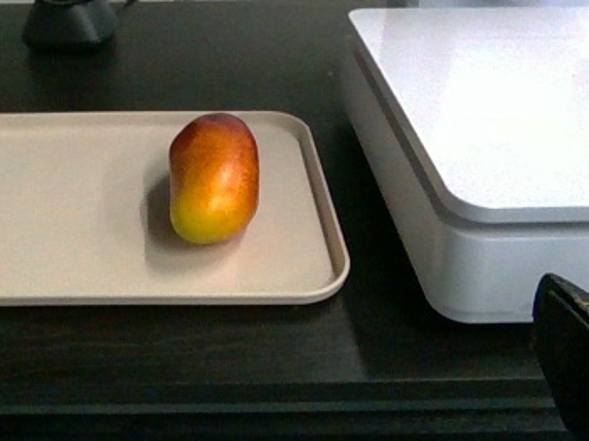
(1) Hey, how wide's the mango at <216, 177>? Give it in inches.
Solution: about 2.2 in
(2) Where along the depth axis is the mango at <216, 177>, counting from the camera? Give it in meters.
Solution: about 0.421 m
